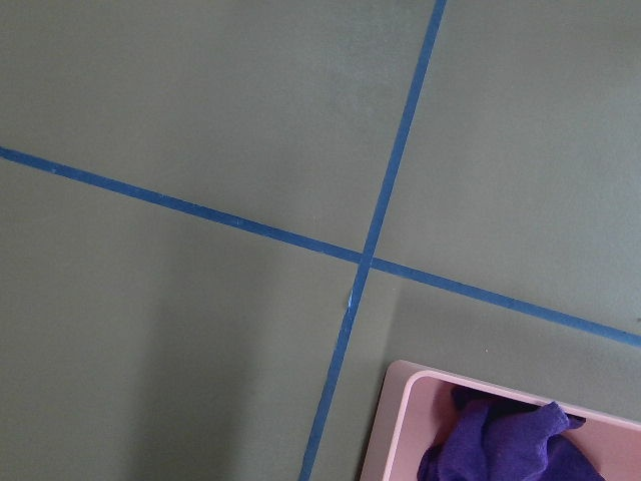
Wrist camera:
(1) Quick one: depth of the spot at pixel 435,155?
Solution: About 42.7 cm.
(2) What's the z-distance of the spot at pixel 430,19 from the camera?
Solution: About 43.8 cm.
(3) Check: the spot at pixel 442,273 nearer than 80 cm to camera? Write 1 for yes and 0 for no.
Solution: 1
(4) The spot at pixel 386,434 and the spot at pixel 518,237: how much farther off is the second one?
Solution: About 9.0 cm.
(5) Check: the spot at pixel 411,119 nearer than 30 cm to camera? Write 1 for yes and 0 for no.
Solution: 0
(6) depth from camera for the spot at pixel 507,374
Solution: About 41.4 cm.
